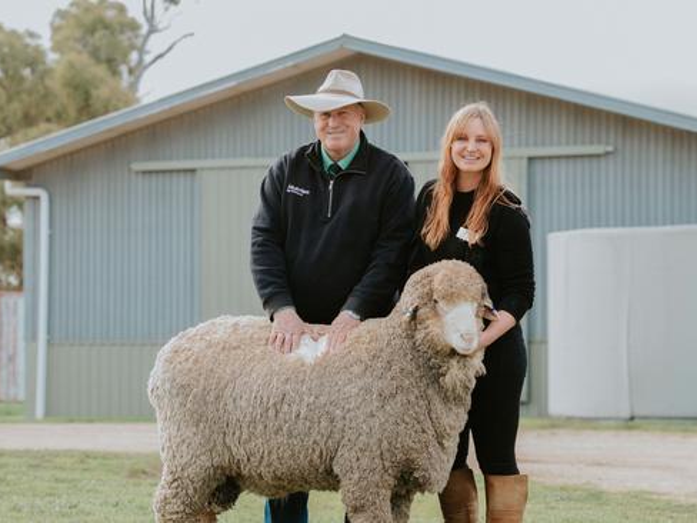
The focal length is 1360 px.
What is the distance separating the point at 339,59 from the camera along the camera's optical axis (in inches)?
710

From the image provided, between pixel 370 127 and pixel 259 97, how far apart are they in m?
1.72

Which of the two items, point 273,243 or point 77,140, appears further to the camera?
point 77,140

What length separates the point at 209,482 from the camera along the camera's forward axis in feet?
17.5

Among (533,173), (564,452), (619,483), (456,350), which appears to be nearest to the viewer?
(456,350)

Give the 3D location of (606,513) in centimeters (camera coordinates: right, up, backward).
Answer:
(172, -169, -905)

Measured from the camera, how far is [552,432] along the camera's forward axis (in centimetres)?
1531

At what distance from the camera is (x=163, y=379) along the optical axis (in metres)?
5.45

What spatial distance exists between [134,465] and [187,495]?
260 inches

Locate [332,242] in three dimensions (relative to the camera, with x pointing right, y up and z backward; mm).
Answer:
(-67, 78, -5497)

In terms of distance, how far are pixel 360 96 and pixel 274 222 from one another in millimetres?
649

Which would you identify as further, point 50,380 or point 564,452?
point 50,380

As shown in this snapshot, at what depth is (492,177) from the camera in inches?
216

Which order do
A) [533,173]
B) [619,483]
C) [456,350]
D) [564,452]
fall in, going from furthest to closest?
1. [533,173]
2. [564,452]
3. [619,483]
4. [456,350]

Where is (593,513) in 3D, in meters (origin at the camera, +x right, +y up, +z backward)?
(1.63, -1.68, -9.02)

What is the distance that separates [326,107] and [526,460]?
296 inches

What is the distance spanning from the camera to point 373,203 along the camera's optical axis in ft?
18.0

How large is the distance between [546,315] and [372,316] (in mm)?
12004

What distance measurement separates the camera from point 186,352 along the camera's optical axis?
215 inches

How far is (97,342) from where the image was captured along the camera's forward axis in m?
18.5

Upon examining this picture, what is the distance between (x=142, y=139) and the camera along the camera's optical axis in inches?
738

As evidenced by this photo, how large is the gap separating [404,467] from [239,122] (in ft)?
45.1

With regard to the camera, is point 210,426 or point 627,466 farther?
point 627,466
